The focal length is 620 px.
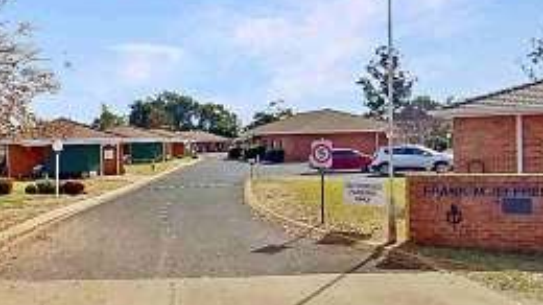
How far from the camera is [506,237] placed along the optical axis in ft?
36.6

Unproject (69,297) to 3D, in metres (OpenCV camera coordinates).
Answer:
(-2.54, 1.82, 7.47)

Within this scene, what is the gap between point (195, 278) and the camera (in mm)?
8635

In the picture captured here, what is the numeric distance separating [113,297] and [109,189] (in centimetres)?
1964

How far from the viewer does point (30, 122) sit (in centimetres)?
1431

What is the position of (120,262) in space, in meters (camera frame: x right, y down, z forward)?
(-2.47, 1.77, 9.78)

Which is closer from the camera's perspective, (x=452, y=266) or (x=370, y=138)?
(x=452, y=266)

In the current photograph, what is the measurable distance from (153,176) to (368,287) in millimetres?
29489

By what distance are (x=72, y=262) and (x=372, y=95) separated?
68.6 meters

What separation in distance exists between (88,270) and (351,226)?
19.5ft

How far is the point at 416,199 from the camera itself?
1132 centimetres

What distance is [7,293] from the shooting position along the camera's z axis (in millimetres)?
7576

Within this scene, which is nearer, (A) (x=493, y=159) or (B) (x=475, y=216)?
(B) (x=475, y=216)

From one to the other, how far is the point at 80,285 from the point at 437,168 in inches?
1076

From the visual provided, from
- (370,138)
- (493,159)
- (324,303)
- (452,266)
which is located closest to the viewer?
(324,303)

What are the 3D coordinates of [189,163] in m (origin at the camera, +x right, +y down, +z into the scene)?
(-8.01, 1.06, 57.92)

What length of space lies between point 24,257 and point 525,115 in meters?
13.4

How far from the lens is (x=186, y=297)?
7585 millimetres

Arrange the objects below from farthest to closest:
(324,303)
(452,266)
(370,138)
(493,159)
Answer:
1. (370,138)
2. (493,159)
3. (452,266)
4. (324,303)

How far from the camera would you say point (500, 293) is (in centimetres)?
822

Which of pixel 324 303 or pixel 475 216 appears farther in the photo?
pixel 475 216

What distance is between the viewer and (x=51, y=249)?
35.7ft

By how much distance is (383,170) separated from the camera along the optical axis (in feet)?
119
